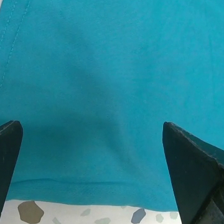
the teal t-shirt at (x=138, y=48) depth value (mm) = 211
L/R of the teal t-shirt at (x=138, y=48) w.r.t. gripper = right
